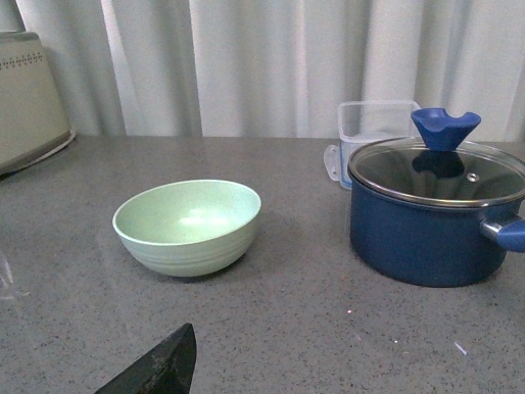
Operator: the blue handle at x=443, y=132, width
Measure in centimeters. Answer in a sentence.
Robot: The width of the blue handle at x=443, y=132 is 4.7 cm.
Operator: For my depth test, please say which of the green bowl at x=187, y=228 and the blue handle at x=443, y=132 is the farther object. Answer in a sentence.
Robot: Checking the green bowl at x=187, y=228 against the blue handle at x=443, y=132, the farther from the camera turns out to be the green bowl.
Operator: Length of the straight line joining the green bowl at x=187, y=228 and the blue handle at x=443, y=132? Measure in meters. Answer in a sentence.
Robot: Going straight from the green bowl at x=187, y=228 to the blue handle at x=443, y=132 covers 0.269 m.
